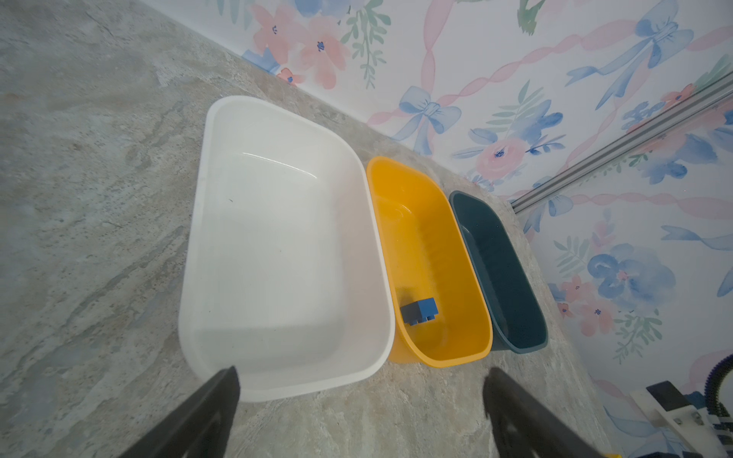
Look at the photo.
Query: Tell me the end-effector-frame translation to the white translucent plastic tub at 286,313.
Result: You'd move 6.7 centimeters to the left, 8.2 centimeters down and 12.4 centimeters forward.
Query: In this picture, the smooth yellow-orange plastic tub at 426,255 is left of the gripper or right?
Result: I'm going with right.
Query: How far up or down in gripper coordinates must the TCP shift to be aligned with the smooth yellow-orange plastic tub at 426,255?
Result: It's 12.0 centimeters down in the gripper's frame.
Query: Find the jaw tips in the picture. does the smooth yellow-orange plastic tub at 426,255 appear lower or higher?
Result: In the picture, the smooth yellow-orange plastic tub at 426,255 appears higher than the jaw tips.
